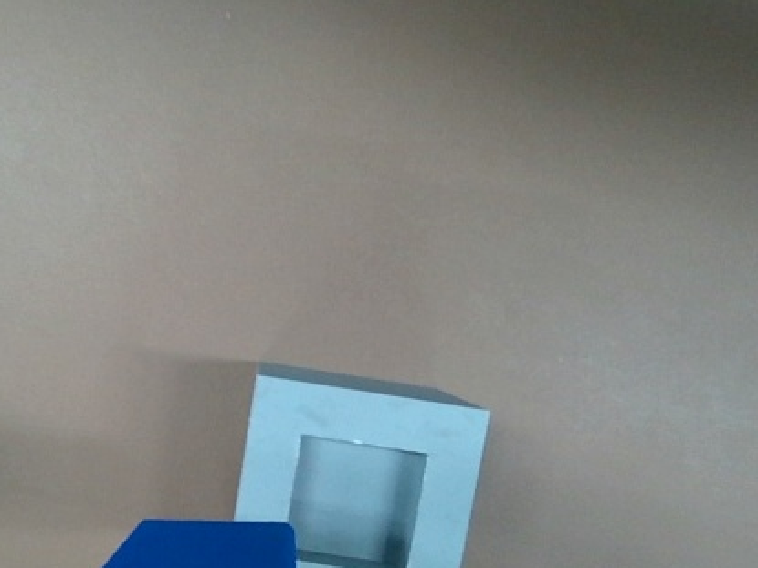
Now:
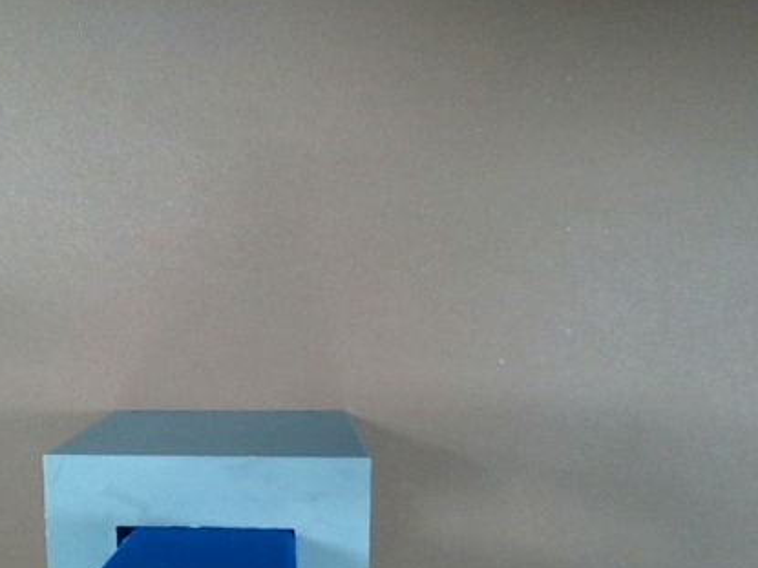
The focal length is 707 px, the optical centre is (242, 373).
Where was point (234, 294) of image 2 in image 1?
[363, 284]
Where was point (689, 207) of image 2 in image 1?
[710, 260]
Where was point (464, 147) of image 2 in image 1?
[551, 194]
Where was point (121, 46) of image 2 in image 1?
[302, 82]
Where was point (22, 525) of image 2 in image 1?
[169, 447]
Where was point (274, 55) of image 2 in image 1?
[418, 106]
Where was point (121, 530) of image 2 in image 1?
[301, 440]
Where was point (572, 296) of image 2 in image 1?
[617, 317]
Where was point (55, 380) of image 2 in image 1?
[213, 335]
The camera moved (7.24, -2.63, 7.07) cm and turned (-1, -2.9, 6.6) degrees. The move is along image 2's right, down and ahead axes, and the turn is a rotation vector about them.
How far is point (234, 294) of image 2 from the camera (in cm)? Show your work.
Match in image 1: (363, 284)
Lens distortion: small
Corrected for the turn = (363, 284) rotated by (1, 2.9, -6.6) degrees = (389, 255)
Parallax in x = 389 - 234 = 155 px
Pixels from centre = 389 - 242 = 147 px
Depth = (focal length * move right - pixels from centre * move ahead) / parallax = (707 * 7.24 - 147 * 7.07) / 155 = (5118.68 - 1039.29) / 155 = 4079.39 / 155 = 26.3 cm
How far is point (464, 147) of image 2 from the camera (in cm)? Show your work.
Match in image 1: (551, 194)
Lens distortion: small
Corrected for the turn = (551, 194) rotated by (1, 2.9, -6.6) degrees = (572, 139)
Parallax in x = 572 - 464 = 108 px
Pixels from centre = 572 - 242 = 330 px
Depth = (focal length * move right - pixels from centre * move ahead) / parallax = (707 * 7.24 - 330 * 7.07) / 108 = (5118.68 - 2333.1) / 108 = 2785.58 / 108 = 25.8 cm
